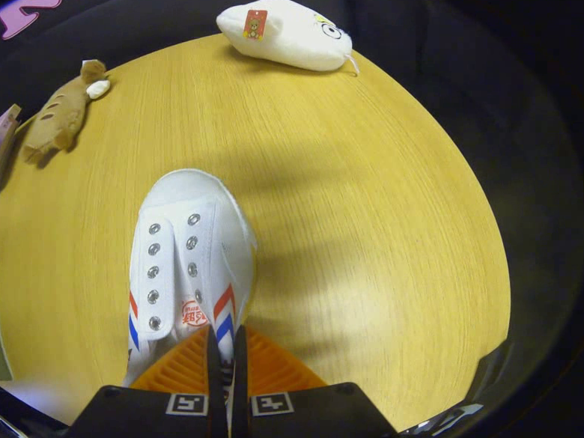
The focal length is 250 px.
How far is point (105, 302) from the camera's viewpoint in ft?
0.555

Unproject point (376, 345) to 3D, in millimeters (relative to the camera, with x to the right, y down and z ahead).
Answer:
(78, 116, 172)

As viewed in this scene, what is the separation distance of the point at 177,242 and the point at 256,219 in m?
0.083

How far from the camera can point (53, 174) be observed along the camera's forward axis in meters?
0.230

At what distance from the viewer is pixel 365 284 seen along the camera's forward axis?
0.193 m

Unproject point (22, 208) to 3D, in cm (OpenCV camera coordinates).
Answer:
(-40.7, -3.0, 20.5)

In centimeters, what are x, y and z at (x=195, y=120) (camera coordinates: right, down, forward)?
(-11.0, -14.0, 26.1)

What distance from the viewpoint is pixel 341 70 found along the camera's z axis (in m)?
0.315

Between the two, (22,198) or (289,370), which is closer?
(289,370)

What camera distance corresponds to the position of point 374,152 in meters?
0.249

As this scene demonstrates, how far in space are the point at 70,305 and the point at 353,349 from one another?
28.1cm

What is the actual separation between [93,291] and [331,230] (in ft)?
0.782

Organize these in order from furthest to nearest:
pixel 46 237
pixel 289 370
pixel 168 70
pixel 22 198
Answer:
pixel 168 70 > pixel 22 198 > pixel 46 237 > pixel 289 370

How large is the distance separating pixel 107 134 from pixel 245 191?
24.2 centimetres

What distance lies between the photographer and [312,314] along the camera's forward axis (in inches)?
7.13

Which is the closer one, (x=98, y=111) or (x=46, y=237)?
(x=46, y=237)

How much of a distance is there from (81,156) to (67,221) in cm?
12.2

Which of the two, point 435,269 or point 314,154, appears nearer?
point 435,269

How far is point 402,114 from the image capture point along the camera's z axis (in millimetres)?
281

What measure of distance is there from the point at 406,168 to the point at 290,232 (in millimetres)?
154

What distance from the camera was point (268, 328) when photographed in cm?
17.5

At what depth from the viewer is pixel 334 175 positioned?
233 millimetres

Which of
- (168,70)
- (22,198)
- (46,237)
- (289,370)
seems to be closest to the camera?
(289,370)
